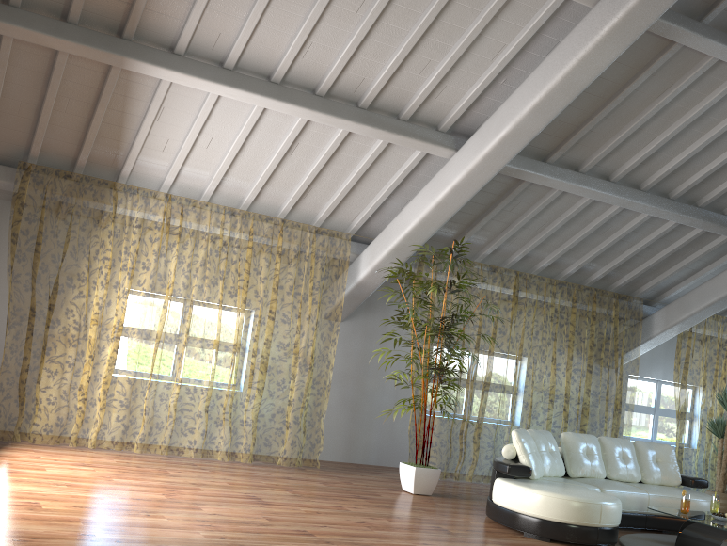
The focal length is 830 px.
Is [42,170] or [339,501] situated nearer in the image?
[339,501]

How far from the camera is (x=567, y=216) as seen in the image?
9357 millimetres

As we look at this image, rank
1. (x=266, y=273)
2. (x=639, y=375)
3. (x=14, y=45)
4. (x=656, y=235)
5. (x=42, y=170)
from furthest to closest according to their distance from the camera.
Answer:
(x=42, y=170)
(x=266, y=273)
(x=639, y=375)
(x=656, y=235)
(x=14, y=45)

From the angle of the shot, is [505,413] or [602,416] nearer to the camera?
[505,413]

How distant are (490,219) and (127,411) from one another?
7752 millimetres

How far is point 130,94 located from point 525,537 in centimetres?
493

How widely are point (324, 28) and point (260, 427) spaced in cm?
844

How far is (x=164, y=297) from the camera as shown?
48.3 ft

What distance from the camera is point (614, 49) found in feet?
21.1

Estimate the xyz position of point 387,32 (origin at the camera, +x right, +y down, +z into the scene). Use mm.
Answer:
(191, -1971, 6861)

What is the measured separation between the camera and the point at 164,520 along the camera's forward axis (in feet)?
16.8

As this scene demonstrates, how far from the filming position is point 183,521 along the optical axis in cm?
515

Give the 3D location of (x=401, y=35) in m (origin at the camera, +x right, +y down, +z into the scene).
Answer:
(0.31, -1.96, 6.90)

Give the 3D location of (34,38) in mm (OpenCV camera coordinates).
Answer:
(-2494, -1778, 6242)

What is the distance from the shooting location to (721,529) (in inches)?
250

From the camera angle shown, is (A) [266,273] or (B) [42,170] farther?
(B) [42,170]

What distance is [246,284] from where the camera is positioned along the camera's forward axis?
67.3 ft

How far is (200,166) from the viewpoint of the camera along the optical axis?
8153mm

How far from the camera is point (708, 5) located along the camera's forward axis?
6.91 meters

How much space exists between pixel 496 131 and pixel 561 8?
3.68 ft

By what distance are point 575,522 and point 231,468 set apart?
10.7 ft

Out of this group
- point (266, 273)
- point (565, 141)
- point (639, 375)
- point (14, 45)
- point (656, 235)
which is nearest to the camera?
point (14, 45)

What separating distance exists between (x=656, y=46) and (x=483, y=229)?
2948mm
